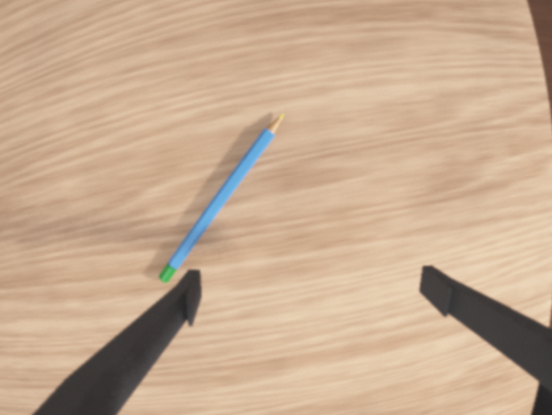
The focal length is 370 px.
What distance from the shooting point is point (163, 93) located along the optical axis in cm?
19.5

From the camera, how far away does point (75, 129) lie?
0.641 feet

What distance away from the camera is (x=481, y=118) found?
20.5cm

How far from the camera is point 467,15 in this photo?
0.193 metres

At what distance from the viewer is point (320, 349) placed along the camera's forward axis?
0.225 m

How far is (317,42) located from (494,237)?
16.8cm

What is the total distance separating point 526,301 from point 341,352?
14.9 cm

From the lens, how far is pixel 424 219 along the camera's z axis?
0.700ft

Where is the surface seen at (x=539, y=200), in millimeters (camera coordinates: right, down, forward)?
(187, -7, 215)

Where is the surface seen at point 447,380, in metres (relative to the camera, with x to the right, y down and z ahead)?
(0.131, 0.128, 0.235)

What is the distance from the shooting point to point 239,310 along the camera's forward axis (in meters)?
0.218

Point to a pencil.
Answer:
[219,200]

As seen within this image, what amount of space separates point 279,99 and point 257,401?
0.645 ft

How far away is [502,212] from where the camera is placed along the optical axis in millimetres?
215
